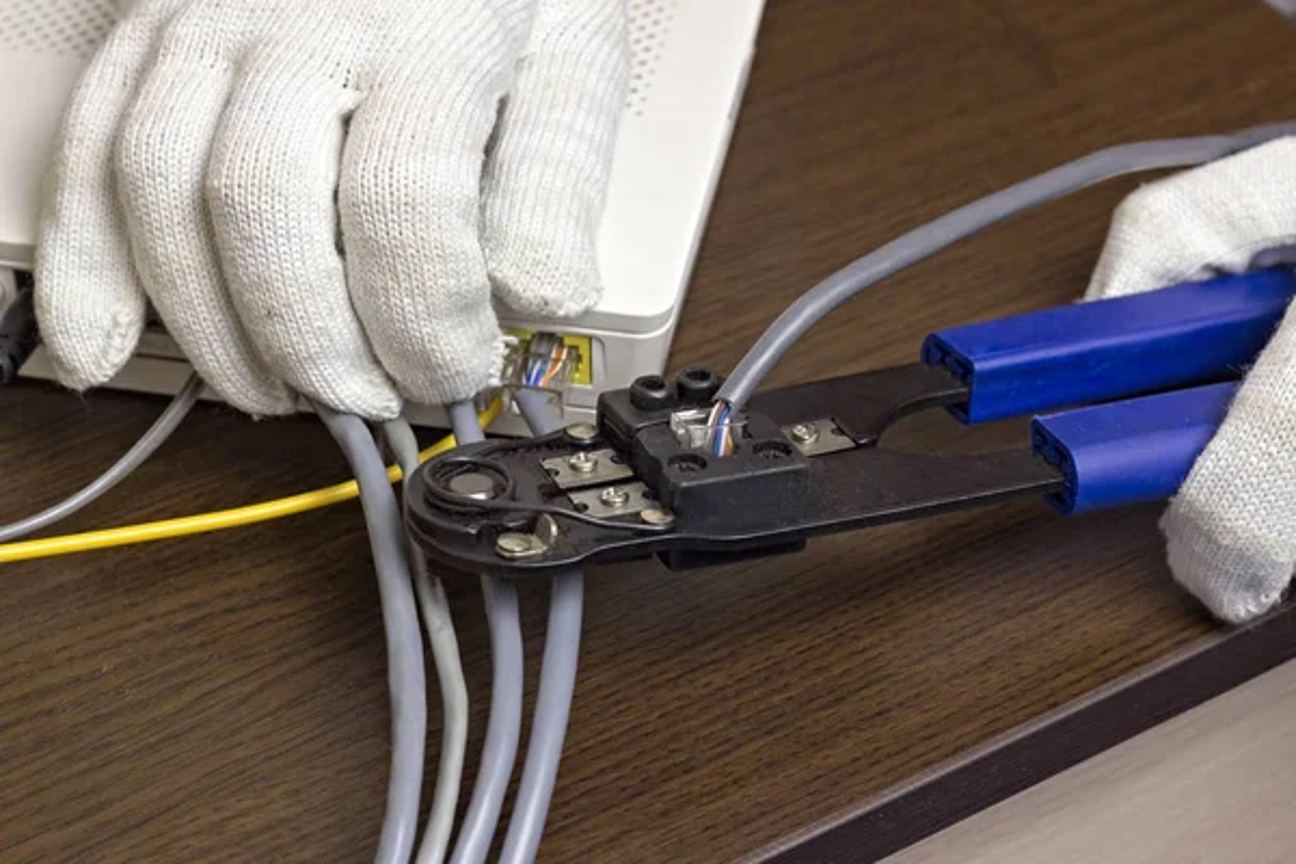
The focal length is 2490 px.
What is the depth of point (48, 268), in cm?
64.2
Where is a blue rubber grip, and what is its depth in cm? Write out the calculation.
Position in the image: (1130, 446)
Edges: (1059, 469), (1236, 392)
Span in pixels = sqrt((1236 - 1059)**2 + (469 - 392)**2) = 193 px
True span ~ 4.8 cm
Distance from the camera = focal length * true span / span in pixels = 2490 * 4.8 / 193 = 61.9 cm
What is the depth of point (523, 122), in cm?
65.5
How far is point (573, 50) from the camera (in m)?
0.682
